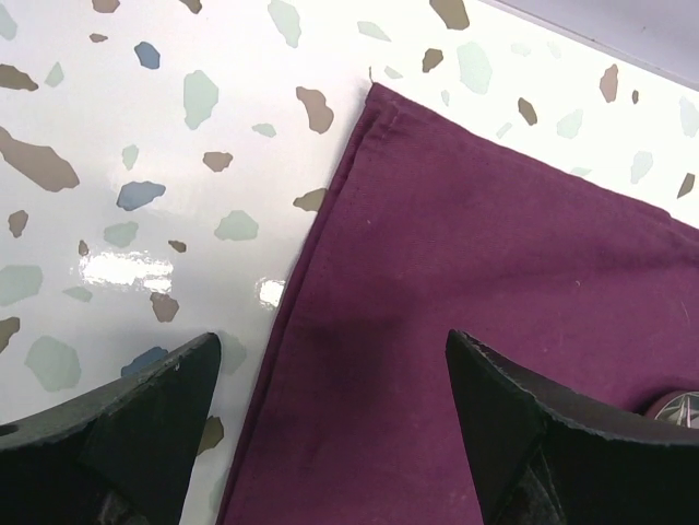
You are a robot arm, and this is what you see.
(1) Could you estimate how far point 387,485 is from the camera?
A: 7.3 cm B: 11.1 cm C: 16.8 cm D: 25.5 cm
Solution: C
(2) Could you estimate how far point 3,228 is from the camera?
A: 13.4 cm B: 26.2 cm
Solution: A
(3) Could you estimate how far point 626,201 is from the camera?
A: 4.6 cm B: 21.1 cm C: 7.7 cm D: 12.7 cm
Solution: B
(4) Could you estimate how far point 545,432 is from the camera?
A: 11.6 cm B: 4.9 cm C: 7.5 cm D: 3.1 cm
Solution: C
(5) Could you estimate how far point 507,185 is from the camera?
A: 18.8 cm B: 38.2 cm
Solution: A
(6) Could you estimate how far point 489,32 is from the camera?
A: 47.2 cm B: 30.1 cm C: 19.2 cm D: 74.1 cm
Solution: C
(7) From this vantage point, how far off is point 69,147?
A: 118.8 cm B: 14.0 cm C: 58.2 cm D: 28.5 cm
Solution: B
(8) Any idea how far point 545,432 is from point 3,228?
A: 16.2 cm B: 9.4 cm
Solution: A
